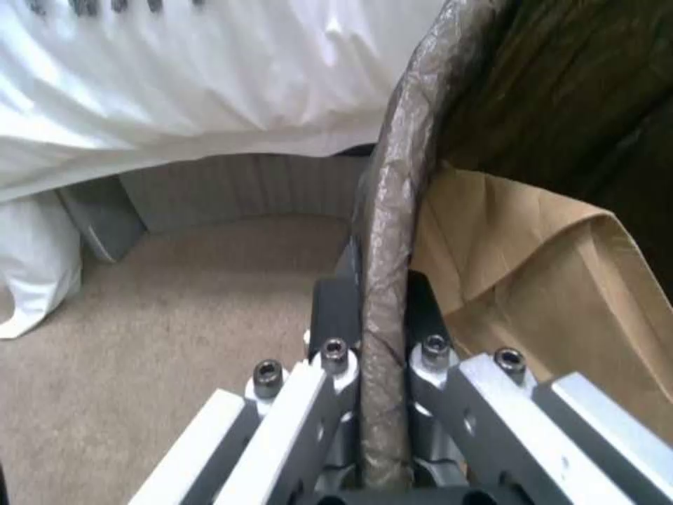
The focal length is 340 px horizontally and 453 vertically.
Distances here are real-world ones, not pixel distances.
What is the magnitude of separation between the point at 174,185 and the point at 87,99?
25.3 centimetres

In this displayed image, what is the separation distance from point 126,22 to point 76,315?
478 mm

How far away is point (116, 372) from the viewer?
59.7 centimetres

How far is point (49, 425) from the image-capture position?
1.816 ft

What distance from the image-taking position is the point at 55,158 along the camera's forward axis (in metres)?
0.522

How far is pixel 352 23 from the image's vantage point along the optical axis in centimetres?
38.8

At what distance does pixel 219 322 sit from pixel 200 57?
0.353 meters

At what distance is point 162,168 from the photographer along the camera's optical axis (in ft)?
2.265

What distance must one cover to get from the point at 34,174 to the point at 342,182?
0.521m

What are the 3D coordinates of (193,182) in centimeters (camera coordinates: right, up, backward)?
(-29.7, 11.1, -71.9)

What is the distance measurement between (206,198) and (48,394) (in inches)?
15.10

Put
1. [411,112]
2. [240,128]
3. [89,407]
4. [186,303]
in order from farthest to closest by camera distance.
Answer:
[186,303]
[89,407]
[240,128]
[411,112]

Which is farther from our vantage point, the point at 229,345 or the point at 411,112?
the point at 229,345

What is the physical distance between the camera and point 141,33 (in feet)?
1.391

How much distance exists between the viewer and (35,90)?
0.472 meters

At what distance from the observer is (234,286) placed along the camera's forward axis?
68.5 cm

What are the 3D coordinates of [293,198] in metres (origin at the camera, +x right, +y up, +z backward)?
(-0.091, 0.089, -0.755)

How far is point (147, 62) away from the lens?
17.39 inches

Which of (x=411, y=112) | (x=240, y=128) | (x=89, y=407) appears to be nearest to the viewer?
(x=411, y=112)

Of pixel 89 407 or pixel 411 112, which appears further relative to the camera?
pixel 89 407

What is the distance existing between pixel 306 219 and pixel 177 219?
29.5 centimetres

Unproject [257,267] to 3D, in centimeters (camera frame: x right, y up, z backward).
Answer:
(-15.9, -2.3, -70.6)

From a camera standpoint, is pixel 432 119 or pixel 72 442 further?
pixel 72 442
